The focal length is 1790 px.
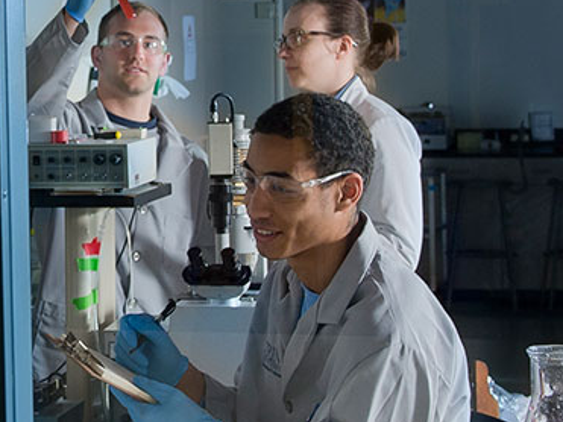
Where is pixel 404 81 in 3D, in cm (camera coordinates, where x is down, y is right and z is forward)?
(-19, 17, 269)

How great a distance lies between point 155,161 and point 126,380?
1.52ft

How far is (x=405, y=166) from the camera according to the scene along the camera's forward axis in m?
2.31

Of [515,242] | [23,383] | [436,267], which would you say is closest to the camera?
[23,383]

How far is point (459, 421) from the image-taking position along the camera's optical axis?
205cm

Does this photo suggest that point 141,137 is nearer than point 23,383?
No

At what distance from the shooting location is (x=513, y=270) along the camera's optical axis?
2.62 m

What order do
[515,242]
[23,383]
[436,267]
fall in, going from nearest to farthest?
[23,383] → [436,267] → [515,242]

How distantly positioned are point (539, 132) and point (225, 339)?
1055 mm

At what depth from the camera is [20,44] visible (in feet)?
4.20

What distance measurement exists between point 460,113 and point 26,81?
5.46 ft

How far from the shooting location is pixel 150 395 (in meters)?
2.12

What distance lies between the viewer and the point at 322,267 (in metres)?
2.08

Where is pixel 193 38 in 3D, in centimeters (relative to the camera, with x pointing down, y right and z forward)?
(-24, -12, 255)

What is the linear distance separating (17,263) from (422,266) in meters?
0.97

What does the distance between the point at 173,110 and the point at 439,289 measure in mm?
555

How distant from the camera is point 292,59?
2383 millimetres

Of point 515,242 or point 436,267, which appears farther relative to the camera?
point 515,242

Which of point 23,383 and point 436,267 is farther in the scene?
point 436,267

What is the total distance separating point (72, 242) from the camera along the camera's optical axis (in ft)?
7.80

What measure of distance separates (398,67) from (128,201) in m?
0.48

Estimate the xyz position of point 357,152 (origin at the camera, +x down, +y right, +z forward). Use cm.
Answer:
(-7, 9, 216)

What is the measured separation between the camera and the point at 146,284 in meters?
2.50
